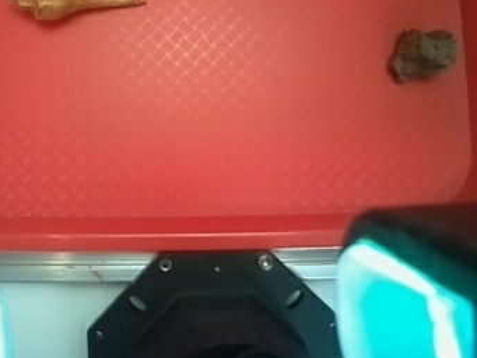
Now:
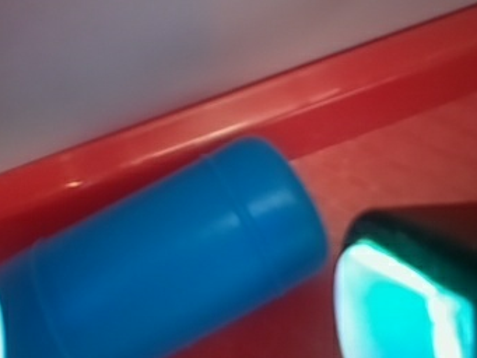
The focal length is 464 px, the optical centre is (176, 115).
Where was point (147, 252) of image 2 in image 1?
out of view
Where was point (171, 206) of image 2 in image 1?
out of view
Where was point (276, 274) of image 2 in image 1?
out of view
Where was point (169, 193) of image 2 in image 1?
out of view
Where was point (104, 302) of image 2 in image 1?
out of view
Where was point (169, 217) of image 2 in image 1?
out of view
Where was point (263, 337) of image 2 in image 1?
out of view
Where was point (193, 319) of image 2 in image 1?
out of view
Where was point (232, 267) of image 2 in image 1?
out of view
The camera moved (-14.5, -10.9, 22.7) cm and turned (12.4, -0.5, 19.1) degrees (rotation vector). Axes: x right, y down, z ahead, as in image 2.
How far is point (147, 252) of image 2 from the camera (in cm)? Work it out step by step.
Same point in image 1: out of view, so can't triangulate
Estimated depth ≈ 8.9 cm
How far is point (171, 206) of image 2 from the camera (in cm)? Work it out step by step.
Same point in image 1: out of view, so can't triangulate
Estimated depth ≈ 9.2 cm
